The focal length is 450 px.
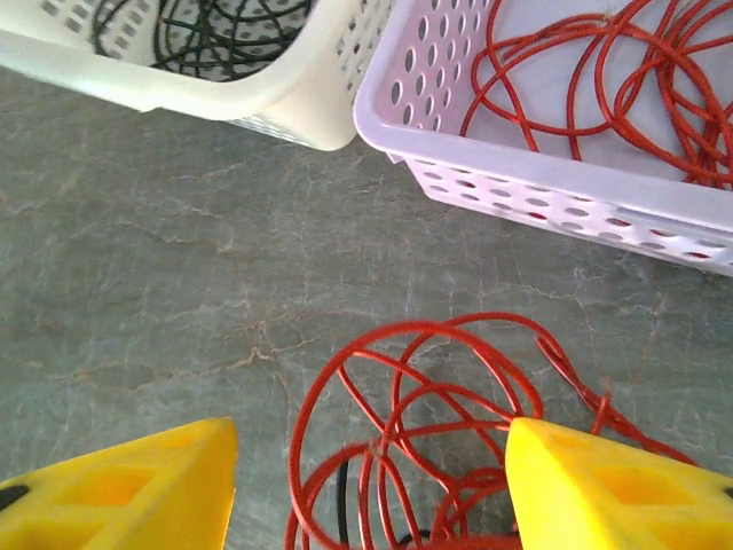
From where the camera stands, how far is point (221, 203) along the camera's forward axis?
0.898 ft

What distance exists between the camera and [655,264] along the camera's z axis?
0.191m

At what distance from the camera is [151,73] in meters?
0.164

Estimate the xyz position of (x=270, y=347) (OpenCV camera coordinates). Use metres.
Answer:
(-0.053, 0.041, 0.238)

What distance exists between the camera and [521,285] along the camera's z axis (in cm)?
20.6

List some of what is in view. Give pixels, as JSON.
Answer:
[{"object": "black strand", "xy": [339, 505]}]

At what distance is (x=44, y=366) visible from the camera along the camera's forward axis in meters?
0.287

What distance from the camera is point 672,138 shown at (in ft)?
0.651

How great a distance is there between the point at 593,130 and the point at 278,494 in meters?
0.229

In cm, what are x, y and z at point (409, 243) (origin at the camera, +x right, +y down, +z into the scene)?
(1.9, -1.4, 22.8)

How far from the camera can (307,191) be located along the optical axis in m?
0.256

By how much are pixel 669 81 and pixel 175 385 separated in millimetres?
292

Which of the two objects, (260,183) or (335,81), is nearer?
(335,81)

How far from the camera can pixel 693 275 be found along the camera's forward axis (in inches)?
7.29

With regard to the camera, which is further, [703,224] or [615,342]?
[615,342]

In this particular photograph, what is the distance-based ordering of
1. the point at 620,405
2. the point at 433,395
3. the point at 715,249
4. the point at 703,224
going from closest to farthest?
the point at 703,224 < the point at 715,249 < the point at 620,405 < the point at 433,395

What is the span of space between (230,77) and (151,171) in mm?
83

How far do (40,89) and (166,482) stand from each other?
42.4 centimetres
